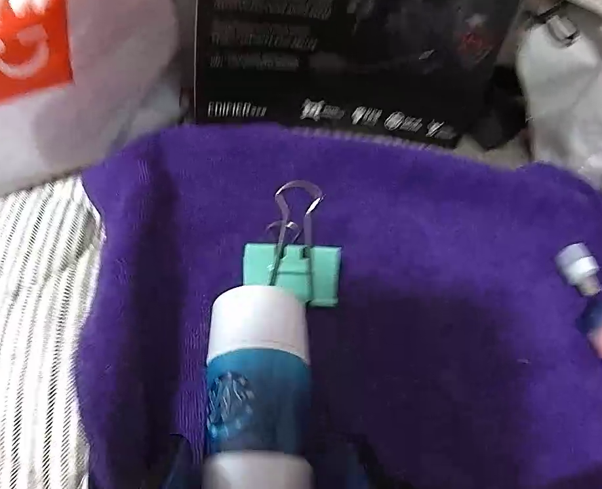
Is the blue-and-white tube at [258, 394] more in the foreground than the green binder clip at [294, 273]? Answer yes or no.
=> yes
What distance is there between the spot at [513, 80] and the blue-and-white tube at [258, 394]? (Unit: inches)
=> roughly 16.0 in
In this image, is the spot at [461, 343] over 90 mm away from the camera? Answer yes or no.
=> yes
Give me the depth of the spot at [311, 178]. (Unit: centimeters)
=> roughly 22.1 cm
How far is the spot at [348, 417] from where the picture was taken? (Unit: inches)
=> roughly 5.8 in
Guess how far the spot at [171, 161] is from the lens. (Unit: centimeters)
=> roughly 19.9 cm
